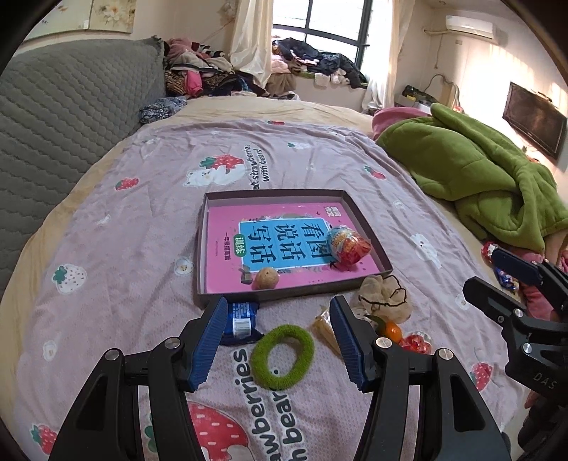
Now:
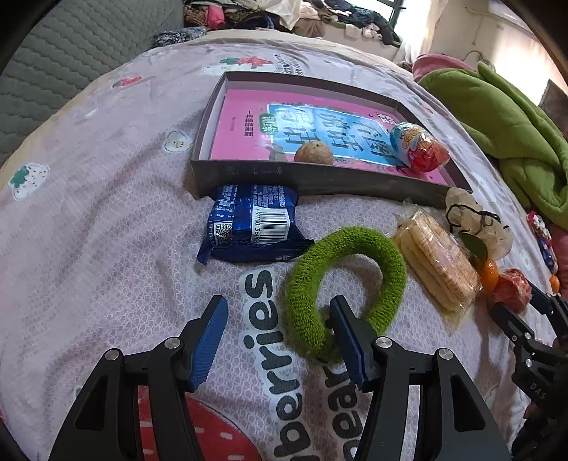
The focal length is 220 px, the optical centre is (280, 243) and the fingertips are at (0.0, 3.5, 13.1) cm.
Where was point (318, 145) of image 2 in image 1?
[268, 272]
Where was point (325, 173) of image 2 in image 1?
[272, 291]
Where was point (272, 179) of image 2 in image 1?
[242, 298]
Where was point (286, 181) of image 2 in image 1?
[250, 297]
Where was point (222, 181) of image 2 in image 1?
[215, 301]
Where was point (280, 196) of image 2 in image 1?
[247, 310]
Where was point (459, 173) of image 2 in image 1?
[384, 254]
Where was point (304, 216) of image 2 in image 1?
[262, 316]
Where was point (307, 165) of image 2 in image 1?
[260, 291]
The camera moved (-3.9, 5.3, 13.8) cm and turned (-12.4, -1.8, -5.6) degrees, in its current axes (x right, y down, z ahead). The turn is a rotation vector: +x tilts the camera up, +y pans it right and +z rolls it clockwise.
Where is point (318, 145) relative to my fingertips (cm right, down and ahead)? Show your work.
Same point in image 1: (268, 272)
Lens distortion: too large to triangulate
Depth by eye ~ 16.4 cm
Right of the camera ~ 3.1 cm
Down from the camera ~ -7.9 cm
Offset = (right, down, depth) - fingertips = (3.1, -7.9, 16.4) - (0.0, 3.5, 13.1) = (3.1, -11.4, 3.3) cm
Between the fingers? no
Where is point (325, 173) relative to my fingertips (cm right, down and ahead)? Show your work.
Same point in image 1: (272, 291)
Lens distortion: too large to triangulate
Depth by eye ~ 15.4 cm
Right of the camera ~ 3.3 cm
Down from the camera ~ -5.2 cm
Offset = (right, down, depth) - fingertips = (3.3, -5.2, 15.4) - (0.0, 3.5, 13.1) = (3.3, -8.7, 2.3) cm
Between the fingers? no
